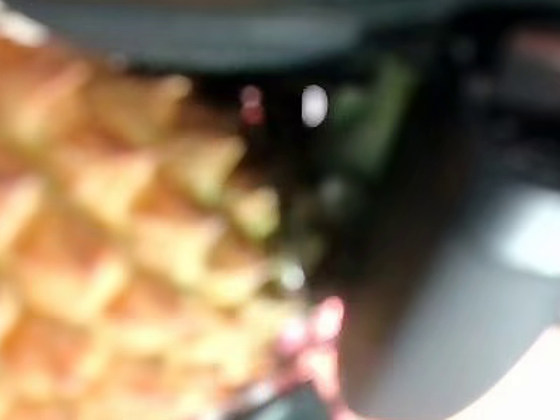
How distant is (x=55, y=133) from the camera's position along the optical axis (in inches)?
3.28

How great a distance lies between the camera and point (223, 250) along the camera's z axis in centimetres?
8.8

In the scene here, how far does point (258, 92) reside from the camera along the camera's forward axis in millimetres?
89

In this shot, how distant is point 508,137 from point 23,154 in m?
0.080

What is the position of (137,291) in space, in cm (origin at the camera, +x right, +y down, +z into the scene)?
(-2.7, 1.6, 8.6)

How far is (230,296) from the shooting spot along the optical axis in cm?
9.0

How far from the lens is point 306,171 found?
3.62 inches

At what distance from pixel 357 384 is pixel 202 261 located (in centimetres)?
4.1

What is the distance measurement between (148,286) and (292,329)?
0.106 ft

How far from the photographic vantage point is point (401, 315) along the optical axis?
74 mm

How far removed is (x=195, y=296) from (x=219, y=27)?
52mm

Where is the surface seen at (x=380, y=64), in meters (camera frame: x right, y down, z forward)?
(0.015, -0.022, 0.065)

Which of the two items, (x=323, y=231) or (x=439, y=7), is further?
(x=323, y=231)

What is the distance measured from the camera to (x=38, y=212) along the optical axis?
82mm

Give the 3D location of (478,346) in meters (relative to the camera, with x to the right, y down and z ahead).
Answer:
(0.034, 0.024, 0.071)

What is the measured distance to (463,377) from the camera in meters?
0.078

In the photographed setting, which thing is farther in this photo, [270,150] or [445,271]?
[270,150]

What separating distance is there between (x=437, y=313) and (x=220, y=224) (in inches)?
1.76

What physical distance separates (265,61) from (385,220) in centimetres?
3.2

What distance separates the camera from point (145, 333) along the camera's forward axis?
0.289 feet

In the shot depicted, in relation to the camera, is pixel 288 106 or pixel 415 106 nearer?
pixel 415 106
